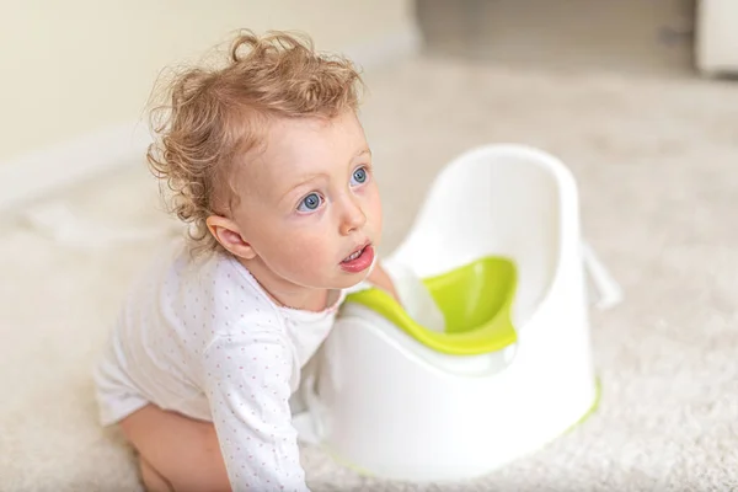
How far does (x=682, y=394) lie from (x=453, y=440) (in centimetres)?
30

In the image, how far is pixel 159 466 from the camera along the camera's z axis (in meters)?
0.92

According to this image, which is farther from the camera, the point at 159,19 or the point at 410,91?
the point at 410,91

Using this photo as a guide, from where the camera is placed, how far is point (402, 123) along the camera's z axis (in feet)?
6.59

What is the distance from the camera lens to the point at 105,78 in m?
1.82

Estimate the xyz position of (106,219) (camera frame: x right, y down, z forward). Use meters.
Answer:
(-0.46, -0.05, 1.62)

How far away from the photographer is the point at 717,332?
3.73 ft

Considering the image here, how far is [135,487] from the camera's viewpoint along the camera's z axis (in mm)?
951

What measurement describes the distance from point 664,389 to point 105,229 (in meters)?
0.95

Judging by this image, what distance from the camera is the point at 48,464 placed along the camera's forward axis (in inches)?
38.3

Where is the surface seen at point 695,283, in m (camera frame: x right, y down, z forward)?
(0.45, 0.05, 1.26)

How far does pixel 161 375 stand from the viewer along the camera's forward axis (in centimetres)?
88

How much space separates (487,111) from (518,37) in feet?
2.38

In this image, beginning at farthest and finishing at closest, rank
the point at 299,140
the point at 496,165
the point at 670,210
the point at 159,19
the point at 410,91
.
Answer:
1. the point at 410,91
2. the point at 159,19
3. the point at 670,210
4. the point at 496,165
5. the point at 299,140

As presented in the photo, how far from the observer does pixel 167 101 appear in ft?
2.69

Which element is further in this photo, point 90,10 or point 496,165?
point 90,10

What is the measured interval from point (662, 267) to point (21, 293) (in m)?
0.94

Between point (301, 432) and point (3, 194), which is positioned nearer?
point (301, 432)

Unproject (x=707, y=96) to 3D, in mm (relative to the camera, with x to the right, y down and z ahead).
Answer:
(738, -325, 2000)

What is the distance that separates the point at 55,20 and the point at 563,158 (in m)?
0.98

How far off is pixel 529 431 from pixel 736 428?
22cm

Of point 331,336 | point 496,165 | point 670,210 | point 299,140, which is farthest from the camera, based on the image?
point 670,210

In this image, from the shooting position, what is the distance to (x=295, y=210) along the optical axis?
0.74 meters
